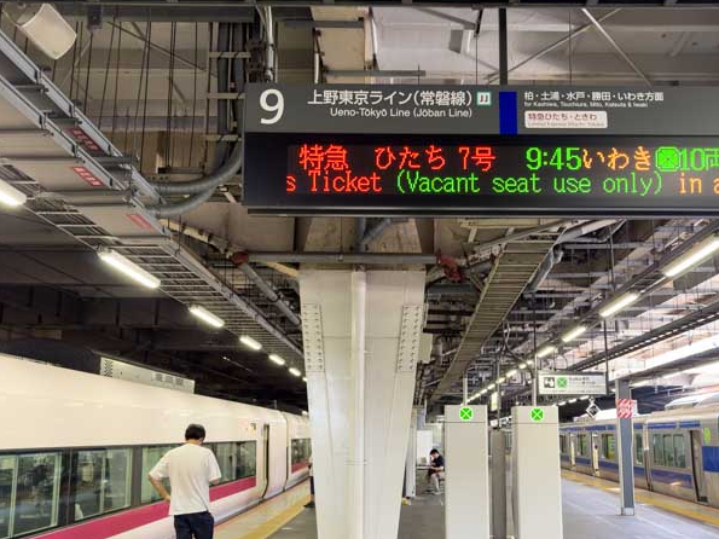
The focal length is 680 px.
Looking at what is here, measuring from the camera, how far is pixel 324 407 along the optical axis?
745 centimetres

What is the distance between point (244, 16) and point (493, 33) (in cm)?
197

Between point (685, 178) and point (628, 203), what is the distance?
36 centimetres

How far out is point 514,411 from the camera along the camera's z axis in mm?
9088

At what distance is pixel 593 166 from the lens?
3.76 metres

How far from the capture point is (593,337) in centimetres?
1876

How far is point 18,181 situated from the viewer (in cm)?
505

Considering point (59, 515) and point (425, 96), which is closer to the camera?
point (425, 96)

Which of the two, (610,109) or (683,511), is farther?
(683,511)

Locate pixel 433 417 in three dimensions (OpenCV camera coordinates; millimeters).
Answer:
(6794, 13637, 61784)

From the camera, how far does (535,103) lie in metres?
3.86

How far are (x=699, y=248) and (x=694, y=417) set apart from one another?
1094 cm

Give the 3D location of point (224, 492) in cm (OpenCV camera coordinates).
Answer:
(-271, 448, 1364)

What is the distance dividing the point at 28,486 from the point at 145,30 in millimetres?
4384

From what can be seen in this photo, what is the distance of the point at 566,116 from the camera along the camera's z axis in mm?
3829

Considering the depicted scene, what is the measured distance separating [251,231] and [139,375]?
3371mm

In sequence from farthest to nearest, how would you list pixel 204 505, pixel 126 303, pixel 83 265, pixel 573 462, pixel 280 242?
pixel 573 462 > pixel 126 303 > pixel 83 265 > pixel 280 242 > pixel 204 505

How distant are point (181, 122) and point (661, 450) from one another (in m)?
16.8

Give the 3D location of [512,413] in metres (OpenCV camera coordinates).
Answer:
(2.08, 1.96, 9.04)

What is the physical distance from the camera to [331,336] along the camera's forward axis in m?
7.53

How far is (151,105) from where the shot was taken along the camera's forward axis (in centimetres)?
697

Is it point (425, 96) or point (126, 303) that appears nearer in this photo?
point (425, 96)

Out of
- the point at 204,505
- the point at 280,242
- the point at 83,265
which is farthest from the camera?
the point at 83,265
